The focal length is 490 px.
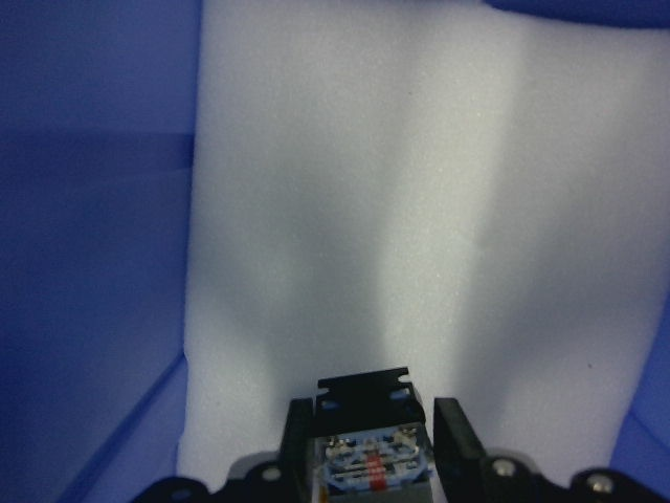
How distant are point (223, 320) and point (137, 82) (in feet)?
0.304

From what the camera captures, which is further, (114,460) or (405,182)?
(405,182)

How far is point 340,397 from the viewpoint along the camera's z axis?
0.168 meters

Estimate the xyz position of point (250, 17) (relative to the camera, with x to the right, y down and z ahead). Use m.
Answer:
(-0.028, -0.077, 0.159)

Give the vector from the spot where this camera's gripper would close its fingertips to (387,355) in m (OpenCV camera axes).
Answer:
(0.008, -0.018, 0.027)

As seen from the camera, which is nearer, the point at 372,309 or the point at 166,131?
the point at 166,131

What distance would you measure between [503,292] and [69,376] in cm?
14.2

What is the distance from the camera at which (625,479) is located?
104mm

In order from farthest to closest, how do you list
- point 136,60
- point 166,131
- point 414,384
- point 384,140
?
1. point 414,384
2. point 384,140
3. point 166,131
4. point 136,60

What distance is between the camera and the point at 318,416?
0.516 ft

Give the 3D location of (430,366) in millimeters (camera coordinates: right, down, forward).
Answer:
(37, 44, 188)

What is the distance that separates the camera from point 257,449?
19.9 centimetres

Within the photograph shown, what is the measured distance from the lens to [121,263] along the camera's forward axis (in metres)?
0.131

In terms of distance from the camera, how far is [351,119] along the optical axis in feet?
0.548

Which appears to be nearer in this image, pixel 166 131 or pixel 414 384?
pixel 166 131

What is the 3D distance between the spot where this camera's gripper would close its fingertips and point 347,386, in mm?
19

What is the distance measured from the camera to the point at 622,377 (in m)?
0.185

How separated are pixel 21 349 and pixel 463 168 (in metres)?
0.139

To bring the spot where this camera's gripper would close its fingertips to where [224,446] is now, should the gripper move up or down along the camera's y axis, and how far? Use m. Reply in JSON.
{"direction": "down", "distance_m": 0.021}

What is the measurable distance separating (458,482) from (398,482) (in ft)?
0.075

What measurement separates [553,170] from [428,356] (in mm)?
82

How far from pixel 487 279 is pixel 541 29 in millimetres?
86

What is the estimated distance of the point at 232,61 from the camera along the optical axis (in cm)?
16.3

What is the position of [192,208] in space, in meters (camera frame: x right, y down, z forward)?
(-0.052, -0.016, 0.175)

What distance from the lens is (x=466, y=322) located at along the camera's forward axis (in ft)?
0.602

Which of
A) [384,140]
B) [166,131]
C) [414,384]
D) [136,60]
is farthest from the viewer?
[414,384]

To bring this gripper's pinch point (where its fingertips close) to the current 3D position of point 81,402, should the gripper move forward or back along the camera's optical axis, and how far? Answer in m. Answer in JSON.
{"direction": "back", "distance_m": 0.041}
